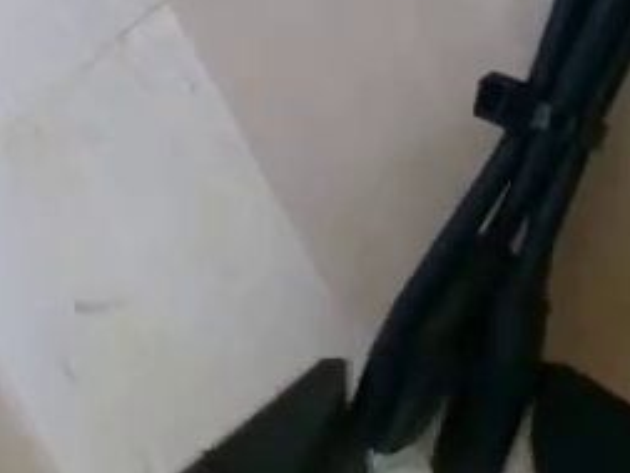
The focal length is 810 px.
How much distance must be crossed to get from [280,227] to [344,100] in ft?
0.072

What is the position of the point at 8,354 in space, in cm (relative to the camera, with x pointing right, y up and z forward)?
(-5.5, -2.1, 14.8)

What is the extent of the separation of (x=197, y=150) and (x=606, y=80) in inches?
2.45

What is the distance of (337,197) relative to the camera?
12.0cm

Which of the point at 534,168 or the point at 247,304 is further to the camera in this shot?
the point at 247,304

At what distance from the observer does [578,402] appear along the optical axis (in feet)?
0.287

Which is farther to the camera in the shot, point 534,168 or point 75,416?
point 75,416

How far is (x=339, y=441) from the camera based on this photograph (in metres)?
0.092

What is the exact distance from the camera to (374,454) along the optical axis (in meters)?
0.114

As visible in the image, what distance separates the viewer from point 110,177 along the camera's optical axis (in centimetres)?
13.4

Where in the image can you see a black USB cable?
[516, 225]

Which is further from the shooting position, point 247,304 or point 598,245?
point 247,304

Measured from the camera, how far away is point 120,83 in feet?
0.430

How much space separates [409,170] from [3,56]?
0.073 metres

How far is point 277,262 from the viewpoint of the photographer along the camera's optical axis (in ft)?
0.412

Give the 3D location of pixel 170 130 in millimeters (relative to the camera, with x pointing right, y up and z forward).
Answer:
(-23, 17, 129)

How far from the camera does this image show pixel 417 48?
0.113m

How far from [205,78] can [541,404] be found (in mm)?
69
